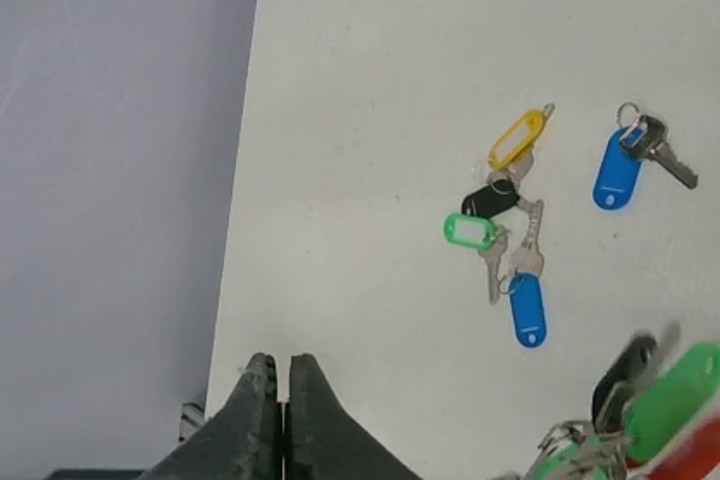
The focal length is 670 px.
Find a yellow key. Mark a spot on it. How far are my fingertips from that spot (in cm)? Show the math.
Where the fingertips would meet: at (285, 369), depth: about 14.9 cm
Yellow key: at (521, 138), depth: about 44.2 cm
Ahead = object depth - fingertip depth = 44.2 - 14.9 = 29.3 cm
Right of the fingertips: about 15.3 cm
Down from the fingertips: about -11.8 cm
Total distance = sqrt(ahead^2 + right^2 + down^2) = sqrt(29.3^2 + 15.3^2 + (-11.8)^2) = 35.1 cm
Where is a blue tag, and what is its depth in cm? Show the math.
Position in the image: (524, 293)
Edge pixels: (522, 273), (533, 346)
Size in pixels = sqrt((533 - 522)^2 + (346 - 273)^2) = 74 px
Physical size: about 4.7 cm
Distance = focal length * physical size / size in pixels = 670 * 4.7 / 74 = 42.6 cm
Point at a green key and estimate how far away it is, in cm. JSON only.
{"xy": [689, 384], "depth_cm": 34.1}
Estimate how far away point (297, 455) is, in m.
0.090
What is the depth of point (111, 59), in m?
0.753
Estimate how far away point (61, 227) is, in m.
0.748
